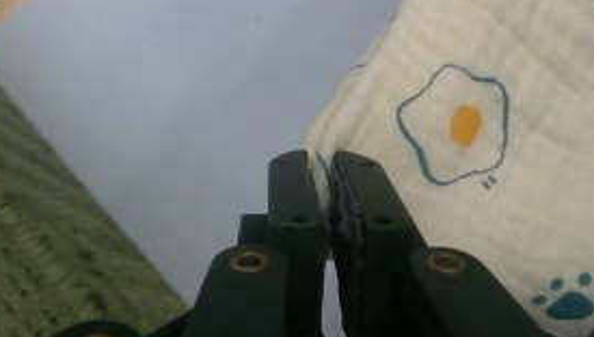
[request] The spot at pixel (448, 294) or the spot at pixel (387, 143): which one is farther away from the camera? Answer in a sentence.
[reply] Of the pair the spot at pixel (448, 294) and the spot at pixel (387, 143), the one farther out is the spot at pixel (387, 143).
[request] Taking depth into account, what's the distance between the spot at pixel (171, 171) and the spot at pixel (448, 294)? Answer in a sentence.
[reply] distance from the spot at pixel (171, 171) to the spot at pixel (448, 294) is roughly 0.220 metres
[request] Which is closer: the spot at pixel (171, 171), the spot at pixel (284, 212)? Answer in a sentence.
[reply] Between the spot at pixel (171, 171) and the spot at pixel (284, 212), the one that comes first in depth is the spot at pixel (284, 212).
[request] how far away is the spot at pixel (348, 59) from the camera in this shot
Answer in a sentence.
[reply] Along the camera's viewing axis, the spot at pixel (348, 59) is 0.280 metres out.
